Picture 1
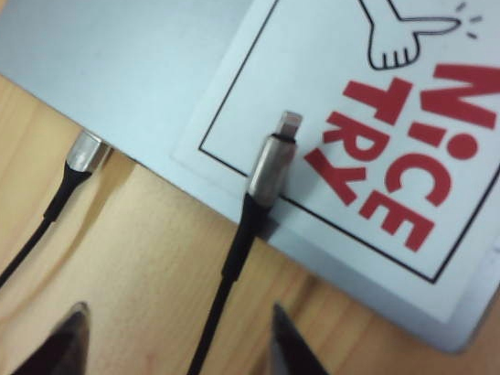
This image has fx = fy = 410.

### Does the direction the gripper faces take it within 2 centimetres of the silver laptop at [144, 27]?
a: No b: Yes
a

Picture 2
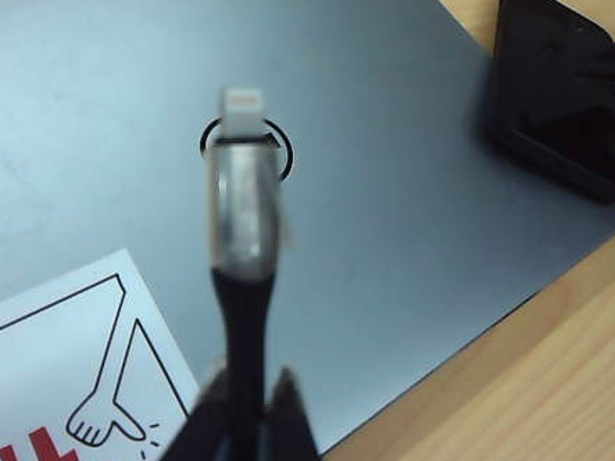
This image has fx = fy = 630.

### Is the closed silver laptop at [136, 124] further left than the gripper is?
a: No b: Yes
b

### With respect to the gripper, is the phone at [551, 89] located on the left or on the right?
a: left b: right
b

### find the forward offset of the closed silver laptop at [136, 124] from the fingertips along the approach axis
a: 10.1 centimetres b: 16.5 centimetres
b

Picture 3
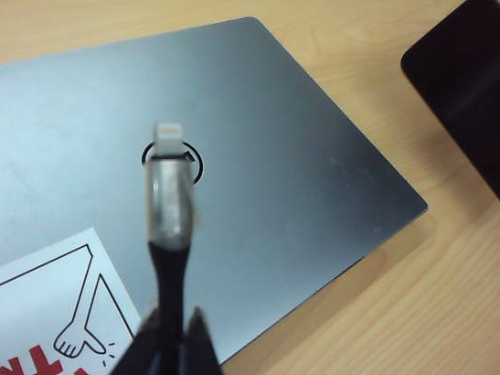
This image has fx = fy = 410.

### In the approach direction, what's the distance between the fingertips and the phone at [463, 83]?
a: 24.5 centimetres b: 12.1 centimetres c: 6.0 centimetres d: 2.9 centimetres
a

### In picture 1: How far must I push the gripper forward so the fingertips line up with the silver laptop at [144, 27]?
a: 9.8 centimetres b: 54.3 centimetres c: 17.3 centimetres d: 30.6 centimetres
a

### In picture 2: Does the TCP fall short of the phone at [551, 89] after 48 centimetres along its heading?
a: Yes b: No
b

